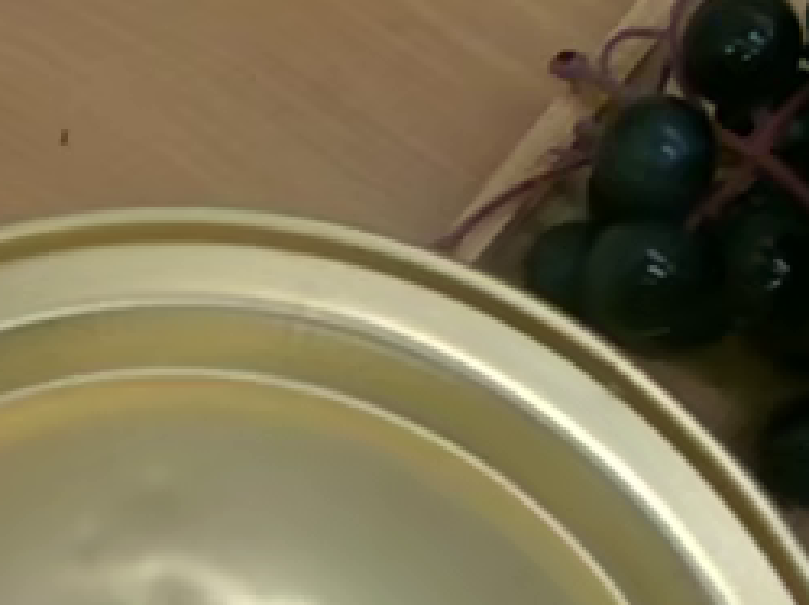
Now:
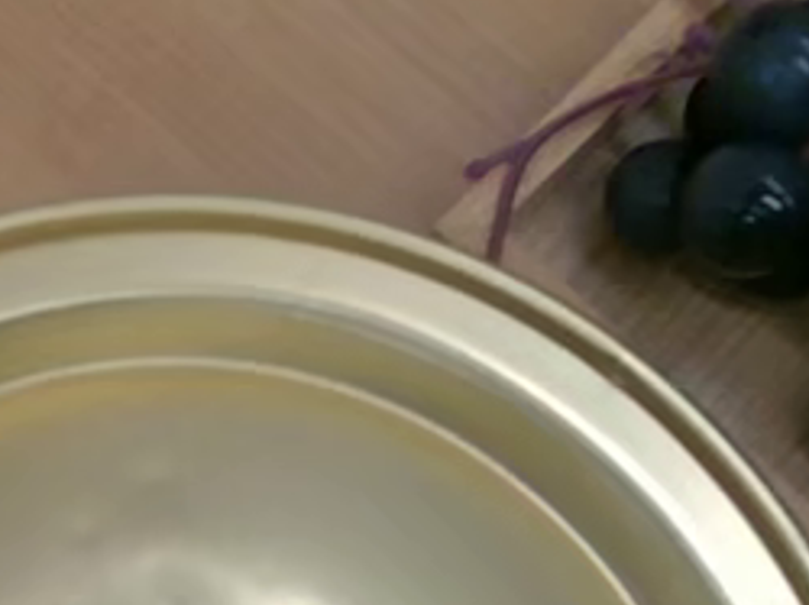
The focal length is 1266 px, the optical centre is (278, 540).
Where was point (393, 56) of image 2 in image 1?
[332, 171]
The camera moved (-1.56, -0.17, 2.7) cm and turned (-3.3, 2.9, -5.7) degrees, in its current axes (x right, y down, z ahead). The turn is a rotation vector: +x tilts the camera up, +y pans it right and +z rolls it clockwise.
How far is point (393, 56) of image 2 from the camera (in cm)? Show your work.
In image 1: (332, 171)
Lens distortion: small
With the camera's turn undone = (332, 171) rotated by (3.3, -2.9, 5.7) degrees = (309, 95)
Parallax in x = 309 - 393 = -84 px
Pixels from centre = 309 - 278 = 31 px
Depth = (focal length · move right - pixels from centre · move ahead) / parallax = (1266 · (-1.56) - 31 · 2.7) / (-84) = (-1974.96 - 83.7) / (-84) = -2058.66 / (-84) = 24.5 cm
